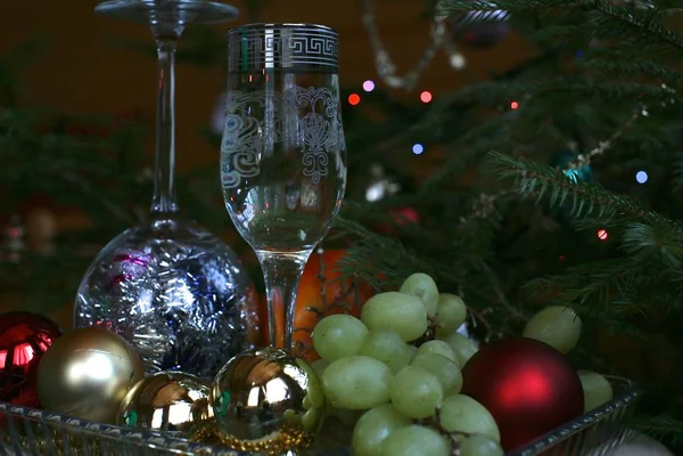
How broad is the glass stem located at x=165, y=131? Report lengths in m. Digits only.
0.009
Is the red bauble located at x=524, y=388's width under 0.022 metres?
nope
Can the hand, opened 0.033 metres, get around the upright wine glass located at x=282, y=152?
nope
Find the true width of the green grape located at x=356, y=383. Report lengths in m. Digits only.
0.022
Quick one: is the gold bauble located at x=88, y=374 under 0.02 metres wide?
nope
what's the real distance the glass stem located at x=165, y=131 to the green grape located at x=356, y=383
Report lengths in m. Digits only.
0.213
Estimate the camera's range to the red bauble located at x=524, y=388. Report lengths in m. Digits only.
0.556
